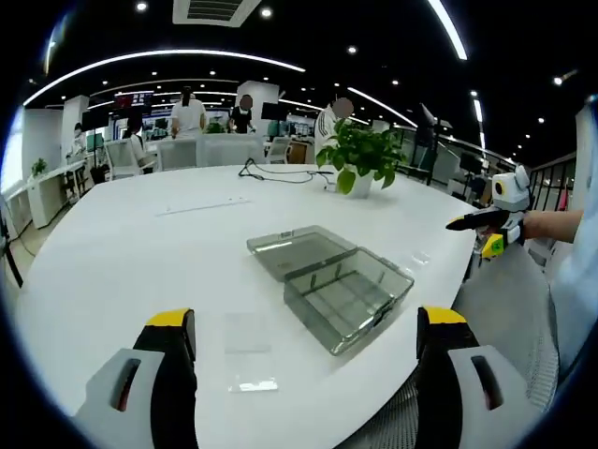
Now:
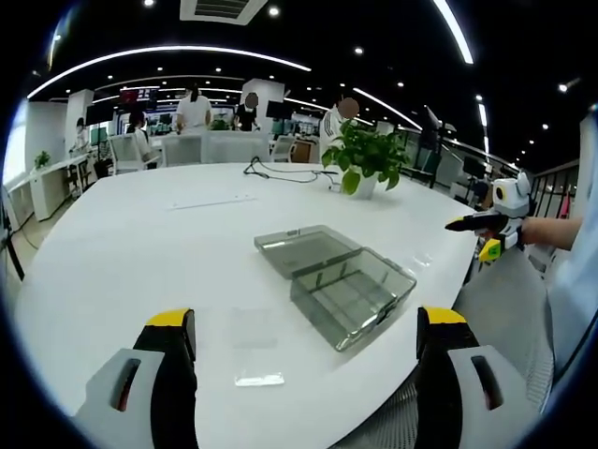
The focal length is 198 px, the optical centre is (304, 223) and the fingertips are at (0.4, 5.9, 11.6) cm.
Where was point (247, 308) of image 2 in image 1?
[240, 313]
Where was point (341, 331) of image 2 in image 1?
[335, 335]
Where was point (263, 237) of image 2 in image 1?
[256, 240]
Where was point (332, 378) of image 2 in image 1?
[328, 382]
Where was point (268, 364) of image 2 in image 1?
[263, 369]
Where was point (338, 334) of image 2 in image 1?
[332, 338]
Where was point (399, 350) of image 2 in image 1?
[397, 351]
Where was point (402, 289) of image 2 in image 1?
[400, 289]
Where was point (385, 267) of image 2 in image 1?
[381, 267]
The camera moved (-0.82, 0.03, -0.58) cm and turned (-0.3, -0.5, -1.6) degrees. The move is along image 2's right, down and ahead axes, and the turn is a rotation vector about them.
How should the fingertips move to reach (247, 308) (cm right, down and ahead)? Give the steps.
Same point in image 1: (240, 313)
Lens distortion: too large to triangulate
Estimated depth ≈ 23.4 cm
Right of the camera ≈ -7.5 cm
Down from the camera ≈ 11.2 cm
From the fingertips = (right, down, depth) − fingertips = (-7.5, 11.2, 23.4) − (0.4, 5.9, 11.6) = (-7.9, 5.3, 11.8) cm
Would closing now pinch that exact spot? no
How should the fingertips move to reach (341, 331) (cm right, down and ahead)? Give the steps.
Same point in image 1: (335, 335)
Lens distortion: too large to triangulate
Estimated depth ≈ 17.9 cm
Right of the camera ≈ 3.8 cm
Down from the camera ≈ 11.1 cm
From the fingertips = (right, down, depth) − fingertips = (3.8, 11.1, 17.9) − (0.4, 5.9, 11.6) = (3.4, 5.2, 6.3) cm
Would closing now pinch that exact spot? no
